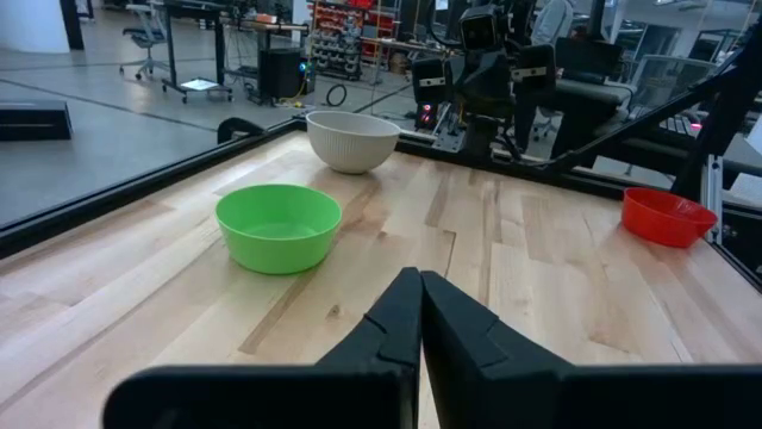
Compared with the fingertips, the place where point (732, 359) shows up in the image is lower.
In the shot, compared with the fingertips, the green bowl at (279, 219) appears higher.
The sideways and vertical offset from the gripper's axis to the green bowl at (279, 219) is 5.0 in to the left and 3.6 in down.
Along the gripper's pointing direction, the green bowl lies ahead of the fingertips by 11.9 in.
